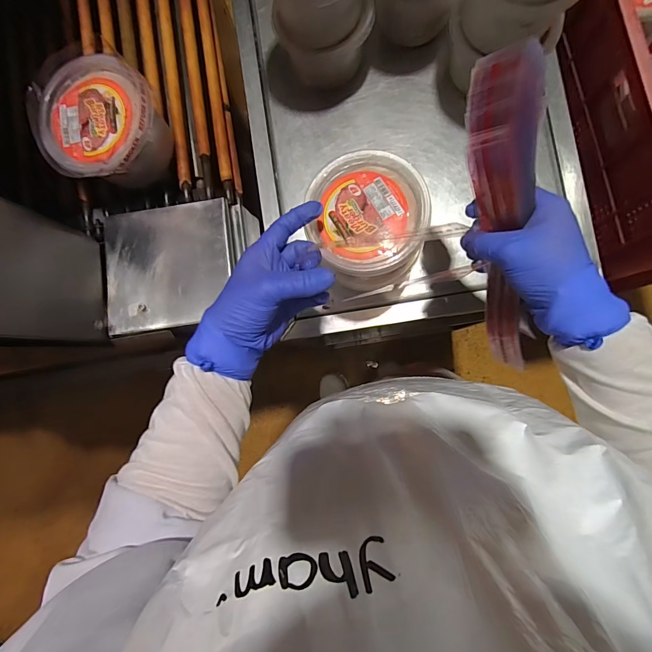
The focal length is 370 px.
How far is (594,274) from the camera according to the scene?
268 millimetres

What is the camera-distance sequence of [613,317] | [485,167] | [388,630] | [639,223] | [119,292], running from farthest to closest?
1. [639,223]
2. [119,292]
3. [485,167]
4. [613,317]
5. [388,630]

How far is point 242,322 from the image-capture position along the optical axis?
0.289 metres

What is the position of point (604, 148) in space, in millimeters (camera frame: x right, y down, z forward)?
(477, -303, 652)

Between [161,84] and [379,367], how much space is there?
3.440 feet

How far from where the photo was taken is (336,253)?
14.54 inches

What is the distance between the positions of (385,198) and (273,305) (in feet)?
0.545

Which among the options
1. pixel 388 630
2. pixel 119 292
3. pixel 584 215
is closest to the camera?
pixel 388 630

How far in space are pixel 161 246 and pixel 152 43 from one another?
26.6cm

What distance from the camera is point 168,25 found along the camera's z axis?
478 mm

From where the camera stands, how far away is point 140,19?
48.3 centimetres

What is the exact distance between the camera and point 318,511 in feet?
0.561

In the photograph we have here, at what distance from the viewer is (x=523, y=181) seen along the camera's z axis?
0.926 feet

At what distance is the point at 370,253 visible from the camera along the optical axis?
1.196 feet

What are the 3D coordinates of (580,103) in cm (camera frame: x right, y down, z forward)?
(45.2, -39.5, 67.8)

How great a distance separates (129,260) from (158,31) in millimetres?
297

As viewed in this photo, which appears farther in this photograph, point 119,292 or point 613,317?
point 119,292

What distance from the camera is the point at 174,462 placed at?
28.6cm

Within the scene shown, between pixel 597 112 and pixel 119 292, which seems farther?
pixel 597 112

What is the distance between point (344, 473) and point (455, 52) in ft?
1.685

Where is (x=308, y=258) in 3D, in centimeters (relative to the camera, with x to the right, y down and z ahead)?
(-1.5, -5.7, 32.2)

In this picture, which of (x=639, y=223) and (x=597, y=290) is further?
(x=639, y=223)

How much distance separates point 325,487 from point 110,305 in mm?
362
